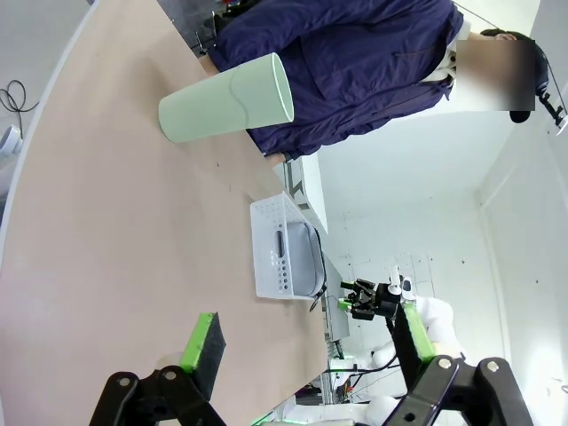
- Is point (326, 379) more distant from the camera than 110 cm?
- yes
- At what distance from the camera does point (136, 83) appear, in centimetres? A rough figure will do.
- Somewhere near 33 cm.
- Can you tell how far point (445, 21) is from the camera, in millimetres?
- 582 mm from the camera.
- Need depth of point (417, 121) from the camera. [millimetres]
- The camera is 2587 mm from point (417, 121).
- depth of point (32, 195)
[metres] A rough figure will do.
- I'd say 0.19 m.
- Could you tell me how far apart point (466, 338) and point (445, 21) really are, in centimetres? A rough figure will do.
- 318 cm
